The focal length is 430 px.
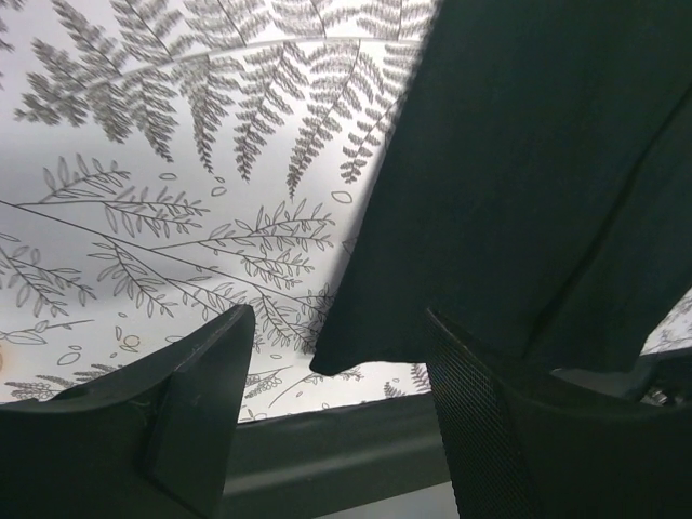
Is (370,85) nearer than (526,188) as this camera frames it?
Yes

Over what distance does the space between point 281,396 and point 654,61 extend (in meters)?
0.224

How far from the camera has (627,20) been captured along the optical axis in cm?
15.8

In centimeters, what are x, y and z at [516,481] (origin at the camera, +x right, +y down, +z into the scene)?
(3.2, 3.9, 7.4)

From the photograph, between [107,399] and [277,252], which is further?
[277,252]

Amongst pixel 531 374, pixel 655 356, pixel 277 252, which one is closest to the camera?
pixel 531 374

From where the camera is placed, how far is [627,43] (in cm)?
16.4

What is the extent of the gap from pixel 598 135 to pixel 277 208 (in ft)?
0.477

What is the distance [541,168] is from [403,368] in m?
0.126

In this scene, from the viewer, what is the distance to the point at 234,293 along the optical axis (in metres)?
0.172

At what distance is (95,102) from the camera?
0.388 ft

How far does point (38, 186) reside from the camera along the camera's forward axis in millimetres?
125

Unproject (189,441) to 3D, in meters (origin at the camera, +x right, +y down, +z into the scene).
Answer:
(-0.032, 0.038, 0.091)

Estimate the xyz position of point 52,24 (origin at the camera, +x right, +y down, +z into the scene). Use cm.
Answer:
(-7.2, -6.0, 10.6)

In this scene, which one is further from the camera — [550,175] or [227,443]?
[550,175]

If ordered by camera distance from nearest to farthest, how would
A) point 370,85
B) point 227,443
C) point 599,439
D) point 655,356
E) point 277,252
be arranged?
point 599,439, point 227,443, point 370,85, point 277,252, point 655,356

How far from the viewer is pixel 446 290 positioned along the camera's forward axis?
21.0 centimetres

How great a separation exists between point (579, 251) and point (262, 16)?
197 mm

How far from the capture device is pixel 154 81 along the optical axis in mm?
120

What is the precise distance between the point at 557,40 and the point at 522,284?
0.121 meters

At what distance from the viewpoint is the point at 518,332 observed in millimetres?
251

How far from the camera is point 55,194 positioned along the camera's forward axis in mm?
128

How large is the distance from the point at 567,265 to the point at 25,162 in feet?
0.801
